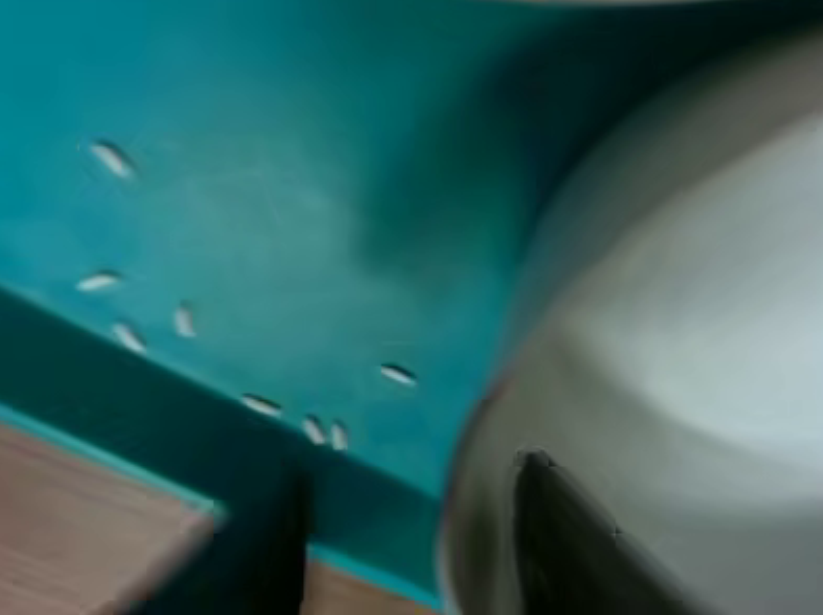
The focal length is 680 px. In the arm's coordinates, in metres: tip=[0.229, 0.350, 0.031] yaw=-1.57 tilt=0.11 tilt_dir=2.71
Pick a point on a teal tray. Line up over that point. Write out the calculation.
Teal tray: at (7, 13)
Going straight down, the gripper lands at: (417, 333)
Offset right in the picture ~ -0.062 m
Offset up in the picture ~ 0.056 m
Picture right, in the arm's axes = (cos(yaw), sin(yaw)) = (cos(-1.57), sin(-1.57)) = (0.001, -1.000)
Picture up, in the arm's axes = (-sin(yaw), cos(yaw)) = (1.000, 0.001)
Move = offset right * picture right + offset up * picture up = -0.062 * (0.001, -1.000) + 0.056 * (1.000, 0.001) = (0.056, 0.062) m
New position = tip + move = (0.229, 0.350) + (0.056, 0.062) = (0.285, 0.412) m
Length of the move = sqrt(0.056**2 + 0.062**2) = 0.084 m
Lined up before the move (within 0.02 m)? 0.084 >= 0.02, so no
